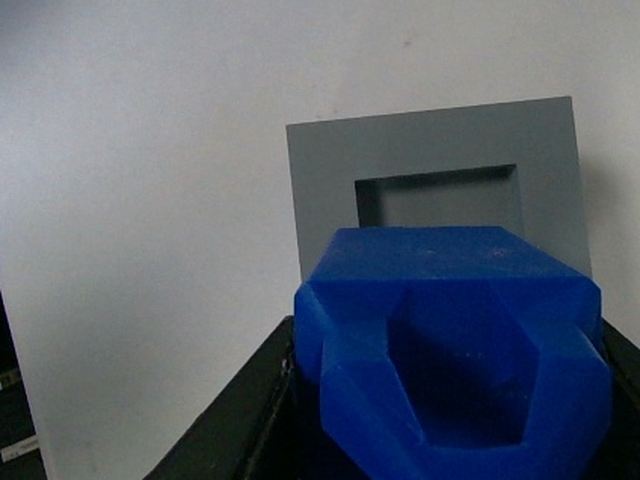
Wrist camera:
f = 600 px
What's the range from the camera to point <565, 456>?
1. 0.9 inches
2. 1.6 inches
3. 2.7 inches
3
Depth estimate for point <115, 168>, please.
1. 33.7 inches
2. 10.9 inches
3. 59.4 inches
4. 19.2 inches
2
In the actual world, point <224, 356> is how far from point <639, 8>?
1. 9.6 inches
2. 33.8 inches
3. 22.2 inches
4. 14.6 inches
1
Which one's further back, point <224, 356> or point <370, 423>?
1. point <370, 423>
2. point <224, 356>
2
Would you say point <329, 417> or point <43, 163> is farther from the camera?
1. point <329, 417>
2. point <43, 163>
2
